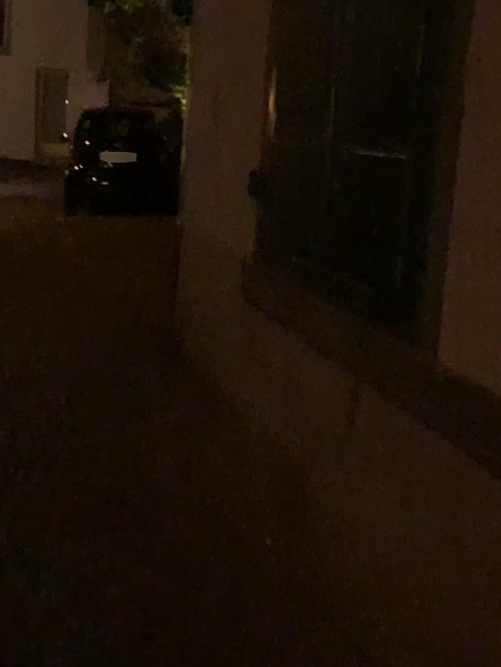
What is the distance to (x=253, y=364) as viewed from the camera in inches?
162

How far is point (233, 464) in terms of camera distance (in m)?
4.46

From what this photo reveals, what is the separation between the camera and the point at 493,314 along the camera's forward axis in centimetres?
238

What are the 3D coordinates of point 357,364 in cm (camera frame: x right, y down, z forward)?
(30, 9, 302)

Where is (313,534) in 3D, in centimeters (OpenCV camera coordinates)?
(20, 65, 352)

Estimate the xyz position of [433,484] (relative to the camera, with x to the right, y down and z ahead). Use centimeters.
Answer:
(43, 36, 258)

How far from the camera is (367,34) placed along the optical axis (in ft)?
9.57

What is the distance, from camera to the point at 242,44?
13.6ft

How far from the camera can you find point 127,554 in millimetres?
3557

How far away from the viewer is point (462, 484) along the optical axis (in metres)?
2.44

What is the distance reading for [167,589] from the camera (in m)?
3.32

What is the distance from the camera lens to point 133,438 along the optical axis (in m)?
4.86
